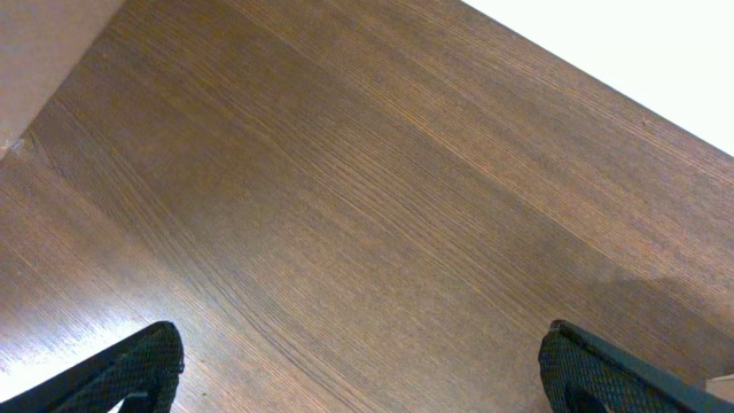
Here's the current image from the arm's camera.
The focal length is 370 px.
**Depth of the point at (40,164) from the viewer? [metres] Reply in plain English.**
Seen from the camera, the point at (40,164) lies at a depth of 0.436 metres.

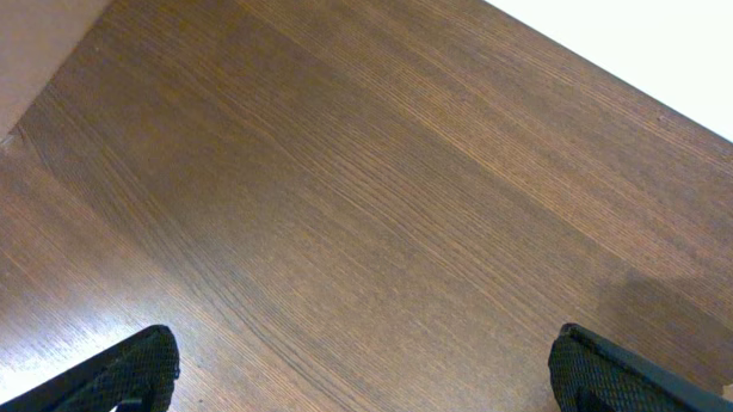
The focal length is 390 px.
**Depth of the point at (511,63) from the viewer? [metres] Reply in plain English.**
Seen from the camera, the point at (511,63) lies at a depth of 0.391 metres.

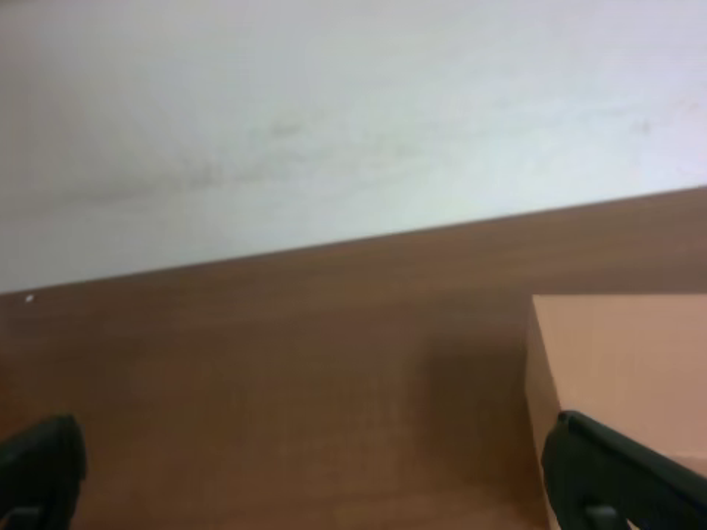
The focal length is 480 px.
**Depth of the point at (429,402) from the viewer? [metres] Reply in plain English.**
Seen from the camera, the point at (429,402) lies at a depth of 0.426 metres.

